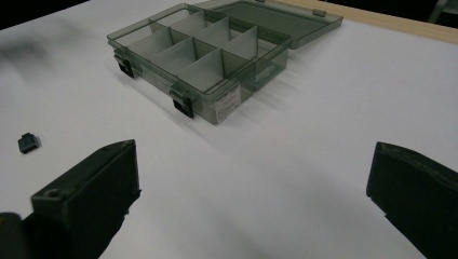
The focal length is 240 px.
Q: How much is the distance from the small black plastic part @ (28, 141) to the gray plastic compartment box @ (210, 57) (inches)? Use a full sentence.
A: The small black plastic part @ (28, 141) and the gray plastic compartment box @ (210, 57) sit about 8.1 inches from each other.
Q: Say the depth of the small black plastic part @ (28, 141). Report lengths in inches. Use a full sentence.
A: The small black plastic part @ (28, 141) lies at roughly 9.4 inches from the camera.
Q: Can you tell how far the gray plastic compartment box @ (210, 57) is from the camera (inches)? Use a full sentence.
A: Measured from the camera, the gray plastic compartment box @ (210, 57) is 9.8 inches away.
